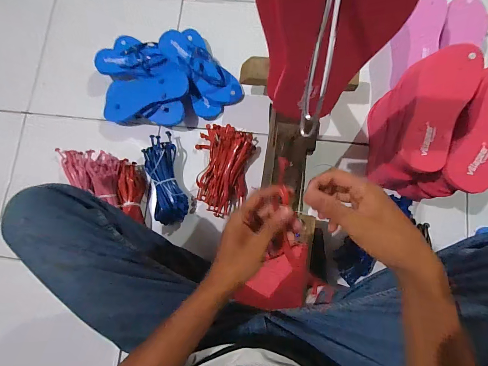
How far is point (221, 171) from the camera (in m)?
0.66
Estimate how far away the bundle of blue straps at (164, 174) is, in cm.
68.9
